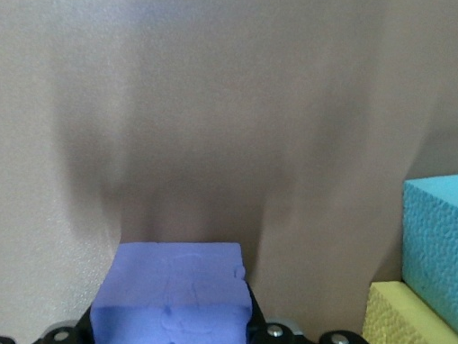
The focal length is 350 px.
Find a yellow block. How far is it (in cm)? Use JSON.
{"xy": [402, 328], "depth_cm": 16.5}
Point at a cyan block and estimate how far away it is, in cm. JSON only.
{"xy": [444, 206], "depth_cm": 15.2}
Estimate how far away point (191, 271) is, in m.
0.139
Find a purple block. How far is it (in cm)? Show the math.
Position in the image: (171, 312)
Edge pixels: (91, 313), (250, 313)
Size in pixels = 250 - 91 = 159 px
Physical size ≈ 5.3 cm
Distance from the camera = focal length * physical size / size in pixels = 350 * 5.3 / 159 = 11.7 cm
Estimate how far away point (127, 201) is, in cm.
16.5
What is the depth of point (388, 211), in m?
0.184
